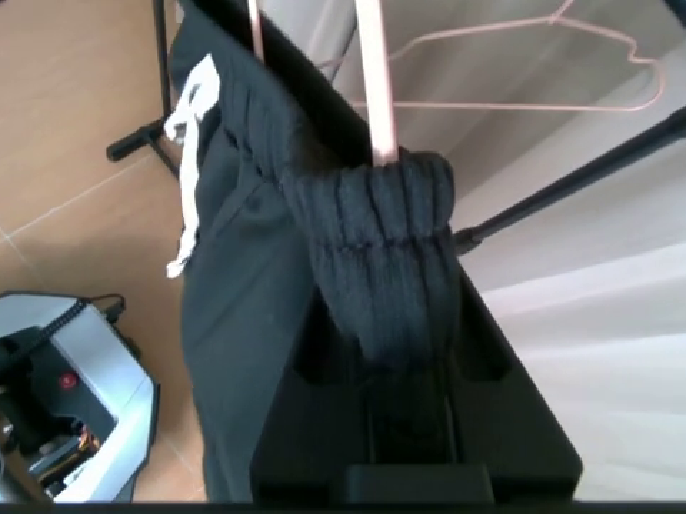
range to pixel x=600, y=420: 42.7 inches
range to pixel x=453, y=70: 30.9 inches
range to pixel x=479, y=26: 26.9 inches
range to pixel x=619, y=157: 15.0 inches
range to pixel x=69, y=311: 37.5 inches
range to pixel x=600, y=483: 50.0 inches
